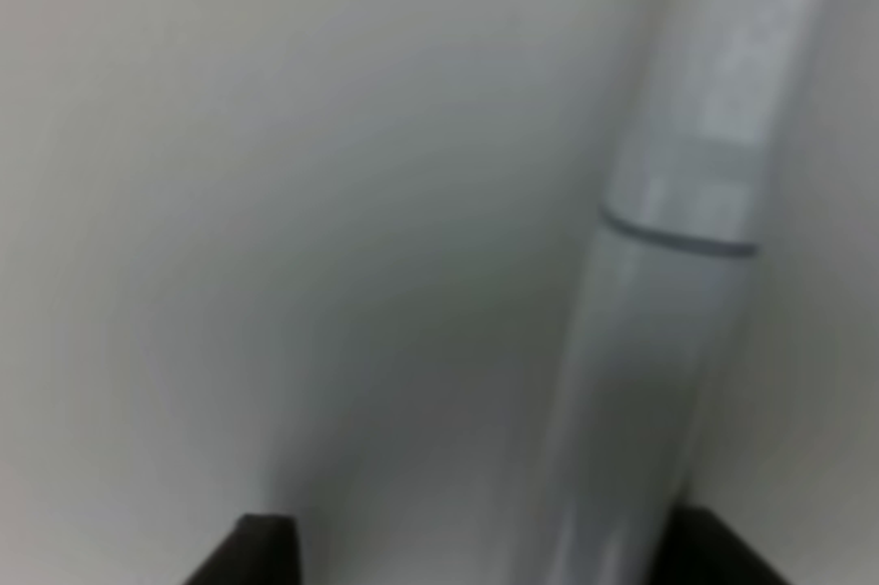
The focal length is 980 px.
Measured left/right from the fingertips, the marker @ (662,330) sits 1.9 centimetres to the right.
